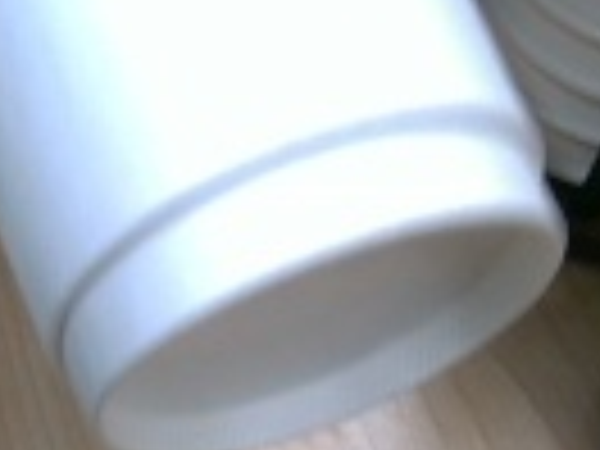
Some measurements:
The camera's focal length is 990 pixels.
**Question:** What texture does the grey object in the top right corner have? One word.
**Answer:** Ribbed

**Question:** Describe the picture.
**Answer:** A blurry close-up shows a smooth white cup-like cylinder tilted over a light wood-look surface, with part of a grey ridged object and something black at the right.

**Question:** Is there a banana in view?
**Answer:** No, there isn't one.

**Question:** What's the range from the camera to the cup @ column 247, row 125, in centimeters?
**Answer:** 10.0 cm

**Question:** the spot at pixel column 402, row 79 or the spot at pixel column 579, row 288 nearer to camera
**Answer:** The spot at pixel column 402, row 79

